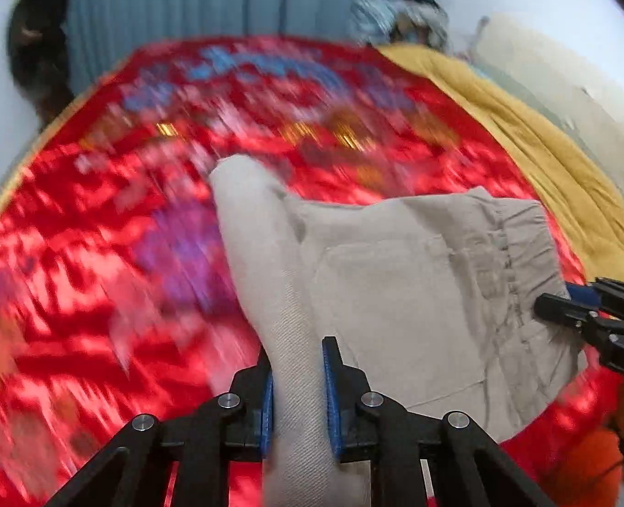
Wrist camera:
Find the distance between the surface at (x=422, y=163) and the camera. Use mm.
Maybe 507 mm.
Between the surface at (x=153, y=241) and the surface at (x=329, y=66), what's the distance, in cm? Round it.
Straight line: 86 cm.
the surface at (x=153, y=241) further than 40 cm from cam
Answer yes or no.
No
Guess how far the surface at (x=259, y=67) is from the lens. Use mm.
Roughly 734 mm from the viewpoint.
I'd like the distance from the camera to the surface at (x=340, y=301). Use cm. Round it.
It's 18 cm away.
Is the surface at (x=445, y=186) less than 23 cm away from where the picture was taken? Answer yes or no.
No
